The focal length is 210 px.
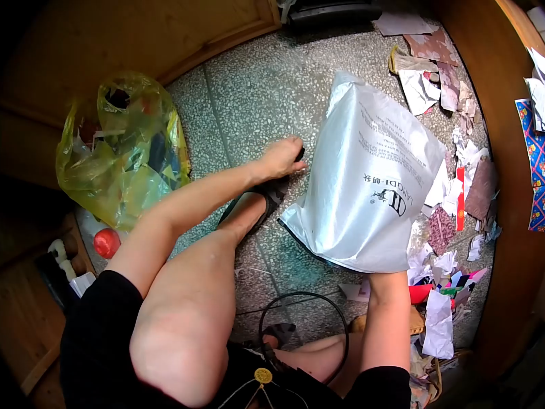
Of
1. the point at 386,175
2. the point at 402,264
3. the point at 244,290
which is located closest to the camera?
the point at 402,264

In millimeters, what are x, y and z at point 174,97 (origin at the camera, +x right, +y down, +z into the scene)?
(-280, -298, 489)

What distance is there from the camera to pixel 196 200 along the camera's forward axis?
314mm

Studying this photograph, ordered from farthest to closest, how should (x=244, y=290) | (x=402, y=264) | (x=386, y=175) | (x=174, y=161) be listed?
1. (x=244, y=290)
2. (x=174, y=161)
3. (x=386, y=175)
4. (x=402, y=264)

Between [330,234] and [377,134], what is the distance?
0.257m

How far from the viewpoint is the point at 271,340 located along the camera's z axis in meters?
0.551

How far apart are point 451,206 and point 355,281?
15.14 inches

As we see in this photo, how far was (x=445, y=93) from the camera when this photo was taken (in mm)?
384

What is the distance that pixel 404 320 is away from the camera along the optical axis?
0.224 meters

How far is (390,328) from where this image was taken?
0.217 m

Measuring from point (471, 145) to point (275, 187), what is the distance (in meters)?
0.628

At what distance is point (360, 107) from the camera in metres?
0.384

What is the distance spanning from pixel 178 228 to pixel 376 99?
51.1cm

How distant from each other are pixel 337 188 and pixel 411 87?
410 mm

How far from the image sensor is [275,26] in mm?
411

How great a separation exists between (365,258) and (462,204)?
507 millimetres

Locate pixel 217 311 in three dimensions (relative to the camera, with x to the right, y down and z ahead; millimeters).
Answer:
(-58, 106, 186)

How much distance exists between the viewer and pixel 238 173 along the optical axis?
363mm

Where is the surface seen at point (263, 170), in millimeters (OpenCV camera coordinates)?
(-18, -62, 386)

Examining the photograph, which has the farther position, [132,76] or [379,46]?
[379,46]

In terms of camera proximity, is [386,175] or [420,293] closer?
[386,175]

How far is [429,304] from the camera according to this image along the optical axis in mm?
446
